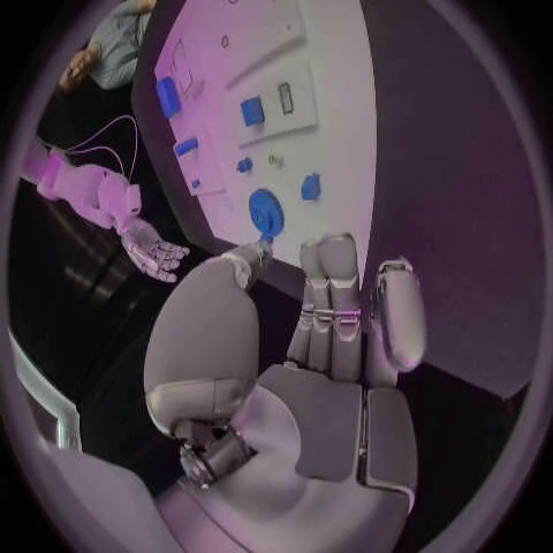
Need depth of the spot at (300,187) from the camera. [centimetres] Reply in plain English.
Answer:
The spot at (300,187) lies at roughly 17.2 centimetres from the camera.
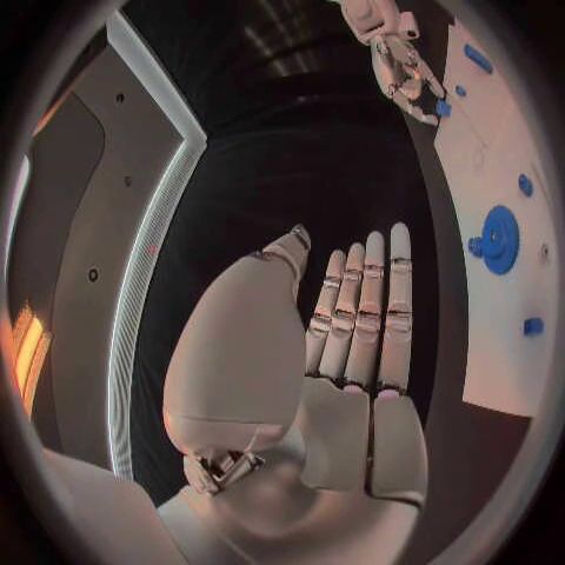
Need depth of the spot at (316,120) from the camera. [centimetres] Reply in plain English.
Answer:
The spot at (316,120) lies at roughly 85.7 centimetres from the camera.
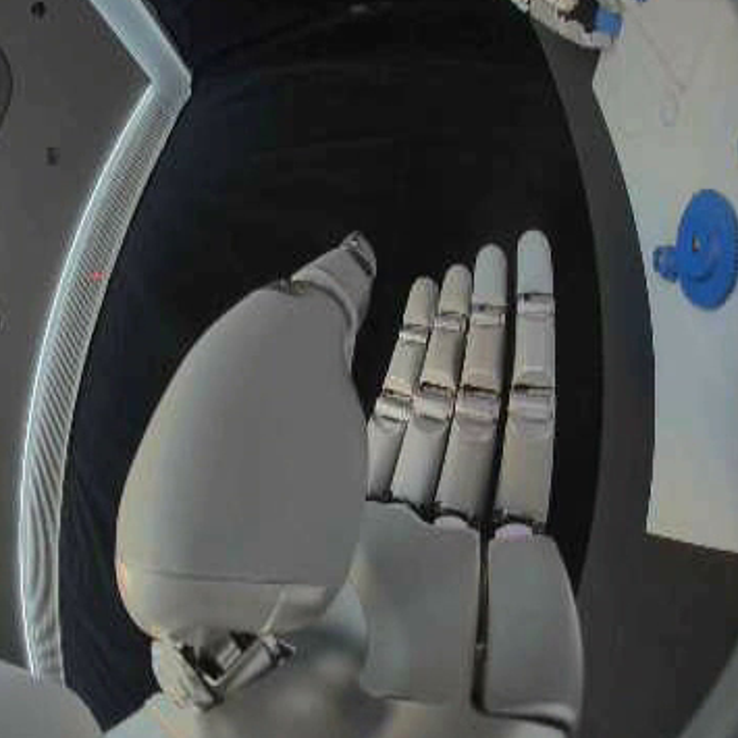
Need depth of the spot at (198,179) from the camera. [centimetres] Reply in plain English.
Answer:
The spot at (198,179) lies at roughly 91.1 centimetres from the camera.
